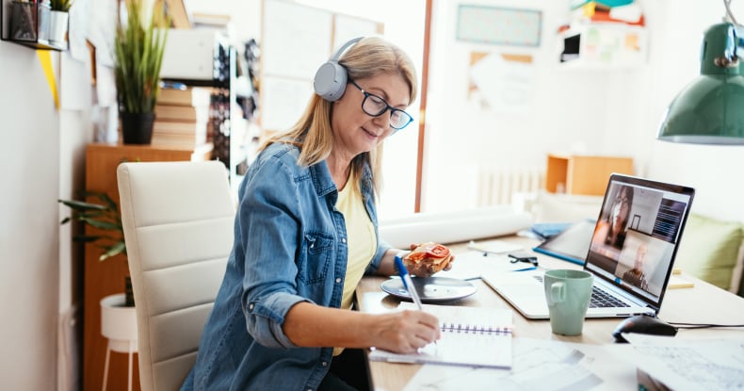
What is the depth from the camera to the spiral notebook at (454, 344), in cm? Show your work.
Opposite edges: (371, 350), (512, 358)
True size parallel to the image plane ≈ 23.4 cm
Size in the image = sqrt((512 - 371)^2 + (358 - 350)^2) = 141 px
Focal length ≈ 590 px
Depth = focal length * true size / size in the image = 590 * 23.4 / 141 = 97.9 cm
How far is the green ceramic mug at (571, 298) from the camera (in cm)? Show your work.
Opposite edges: (568, 268), (568, 336)
True size parallel to the image plane ≈ 11.6 cm
Size in the image = 336 - 268 = 68 px
Depth = focal length * true size / size in the image = 590 * 11.6 / 68 = 100.6 cm
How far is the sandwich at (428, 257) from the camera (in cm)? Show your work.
Opposite edges: (404, 263), (452, 255)
True size parallel to the image plane ≈ 11.3 cm
Size in the image = sqrt((452 - 404)^2 + (263 - 255)^2) = 49 px
Depth = focal length * true size / size in the image = 590 * 11.3 / 49 = 136.1 cm
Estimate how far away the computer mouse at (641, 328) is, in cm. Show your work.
Opposite edges: (612, 335), (676, 327)
True size parallel to the image plane ≈ 11.0 cm
Size in the image = sqrt((676 - 612)^2 + (335 - 327)^2) = 64 px
Depth = focal length * true size / size in the image = 590 * 11.0 / 64 = 101.4 cm
